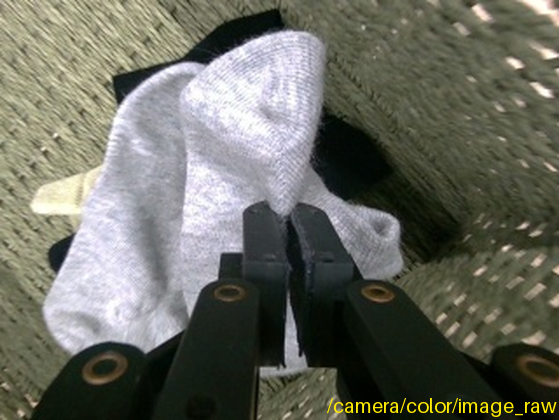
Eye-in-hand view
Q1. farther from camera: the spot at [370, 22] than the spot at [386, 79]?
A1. Nope

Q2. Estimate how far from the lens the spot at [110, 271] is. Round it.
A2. 15 cm

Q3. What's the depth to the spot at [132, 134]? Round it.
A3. 13 cm

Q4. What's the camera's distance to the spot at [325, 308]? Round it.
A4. 8 cm

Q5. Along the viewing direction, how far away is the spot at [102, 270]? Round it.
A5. 15 cm

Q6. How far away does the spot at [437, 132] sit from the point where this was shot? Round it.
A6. 17 cm

